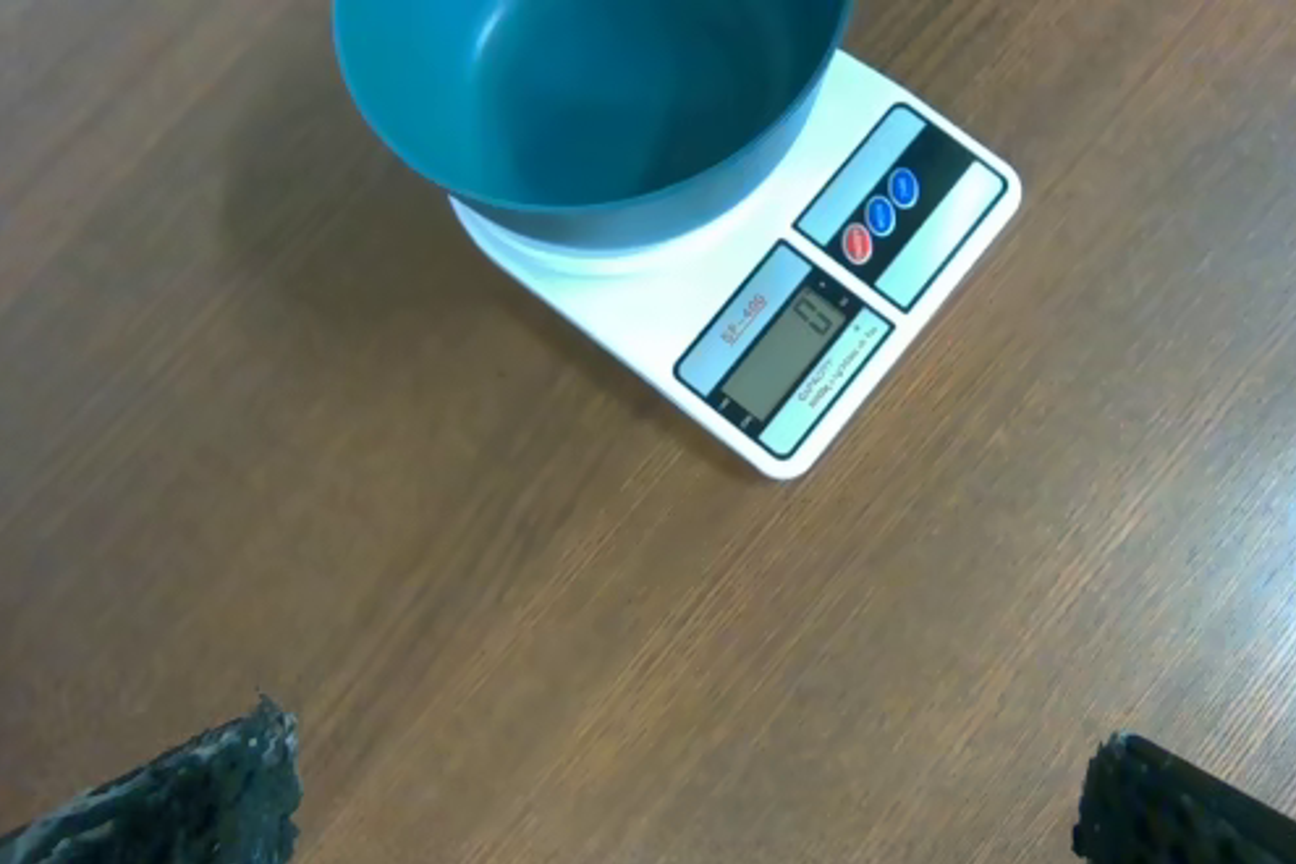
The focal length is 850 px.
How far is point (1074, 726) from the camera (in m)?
0.297
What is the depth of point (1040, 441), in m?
0.320
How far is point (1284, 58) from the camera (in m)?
0.340
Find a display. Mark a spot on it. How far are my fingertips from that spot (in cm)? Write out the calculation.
Where the fingertips would meet: pixel (694, 773), depth ~ 9.5 cm
Display: pixel (810, 323), depth ~ 32.2 cm
Ahead = object depth - fingertip depth = 32.2 - 9.5 = 22.7 cm
Right of the fingertips ~ 4.1 cm
Down from the fingertips ~ -9.0 cm
Total distance = sqrt(ahead**2 + right**2 + down**2) = sqrt(22.7**2 + 4.1**2 + (-9.0)**2) = 24.8 cm
